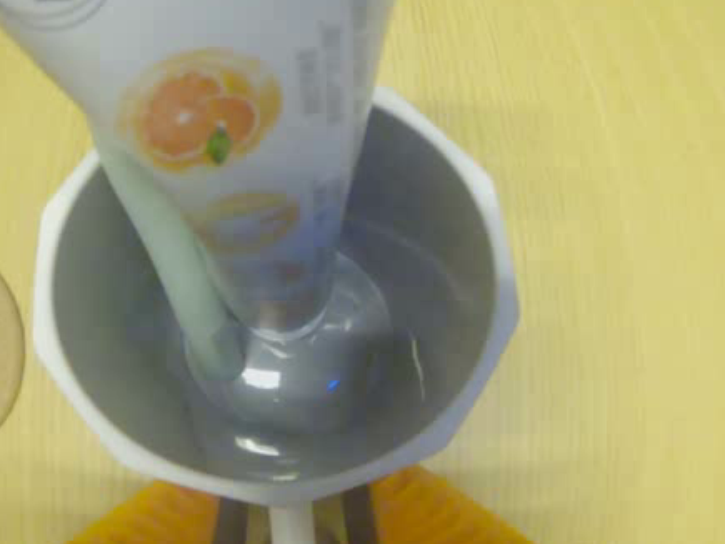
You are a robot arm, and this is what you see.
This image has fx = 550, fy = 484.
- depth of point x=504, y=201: 6.8 inches
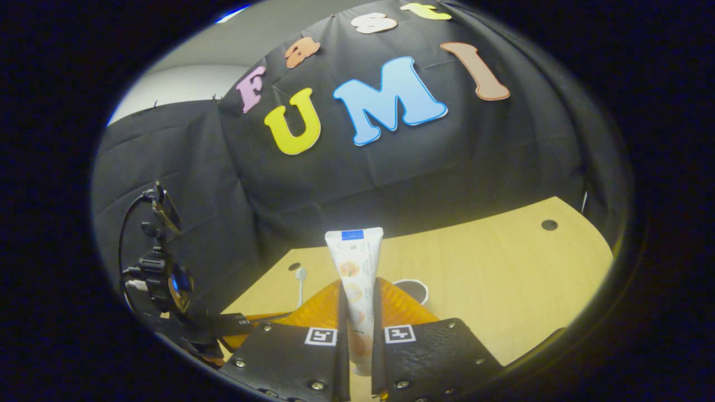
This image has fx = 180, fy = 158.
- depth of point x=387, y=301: 3.9 inches
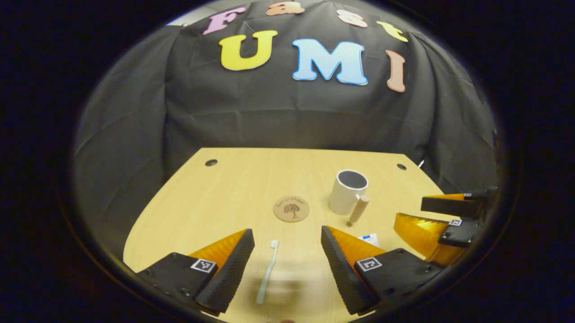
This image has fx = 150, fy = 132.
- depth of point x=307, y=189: 18.9 inches
